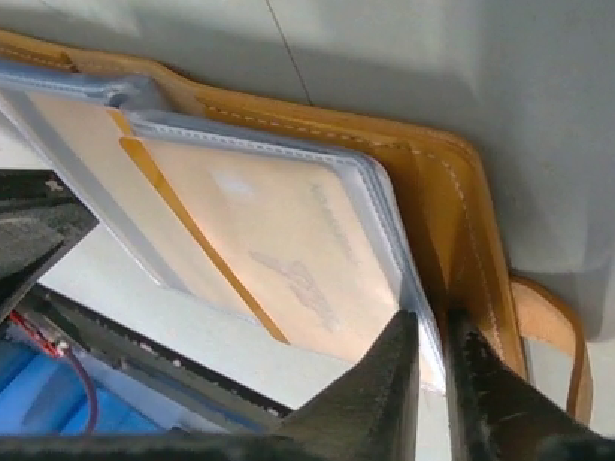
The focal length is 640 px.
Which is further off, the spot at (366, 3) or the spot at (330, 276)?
The spot at (330, 276)

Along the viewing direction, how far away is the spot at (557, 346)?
5.2 inches

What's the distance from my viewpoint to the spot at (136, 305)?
13.8 inches

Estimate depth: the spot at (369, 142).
4.3 inches

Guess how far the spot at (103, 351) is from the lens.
20.3 inches

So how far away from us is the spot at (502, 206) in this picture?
4.3 inches

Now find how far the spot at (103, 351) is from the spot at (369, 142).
17.7 inches

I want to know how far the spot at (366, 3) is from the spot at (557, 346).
3.3 inches

